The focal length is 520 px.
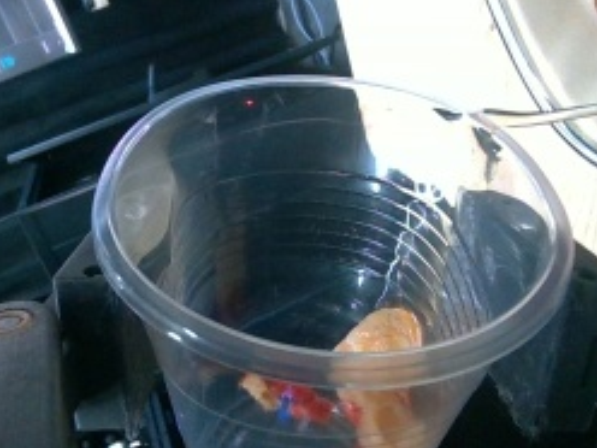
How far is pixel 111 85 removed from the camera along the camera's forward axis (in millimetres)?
1954

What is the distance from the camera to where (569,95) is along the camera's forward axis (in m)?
0.14

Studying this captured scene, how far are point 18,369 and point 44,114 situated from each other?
82.21 inches

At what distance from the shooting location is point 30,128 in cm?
188.2

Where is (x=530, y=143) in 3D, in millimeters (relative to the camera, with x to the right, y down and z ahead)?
(150, -53, 346)

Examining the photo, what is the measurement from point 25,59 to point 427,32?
1612 millimetres

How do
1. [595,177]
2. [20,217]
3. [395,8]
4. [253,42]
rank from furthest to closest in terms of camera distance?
[253,42] → [20,217] → [395,8] → [595,177]

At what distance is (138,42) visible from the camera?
6.411 feet

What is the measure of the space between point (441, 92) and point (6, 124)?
1.89 m

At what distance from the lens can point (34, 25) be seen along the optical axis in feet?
5.18

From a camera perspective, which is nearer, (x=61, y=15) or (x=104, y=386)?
(x=104, y=386)

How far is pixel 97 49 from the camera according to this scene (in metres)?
1.90

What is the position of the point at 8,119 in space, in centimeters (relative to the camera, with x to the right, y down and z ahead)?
(-106.9, -38.6, 184.7)

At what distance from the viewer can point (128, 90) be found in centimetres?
198.2

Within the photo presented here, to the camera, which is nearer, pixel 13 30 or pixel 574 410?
pixel 574 410

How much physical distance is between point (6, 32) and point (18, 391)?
6.087 feet

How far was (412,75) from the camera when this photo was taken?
1.423 feet

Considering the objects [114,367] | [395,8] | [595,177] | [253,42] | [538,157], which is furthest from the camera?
[253,42]

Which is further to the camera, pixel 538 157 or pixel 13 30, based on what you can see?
pixel 13 30

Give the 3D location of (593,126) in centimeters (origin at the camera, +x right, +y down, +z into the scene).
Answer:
(7.6, -2.5, 13.9)

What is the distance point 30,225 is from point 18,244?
0.821ft

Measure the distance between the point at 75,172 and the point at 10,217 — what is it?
0.27 metres

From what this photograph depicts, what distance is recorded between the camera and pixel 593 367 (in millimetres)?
82
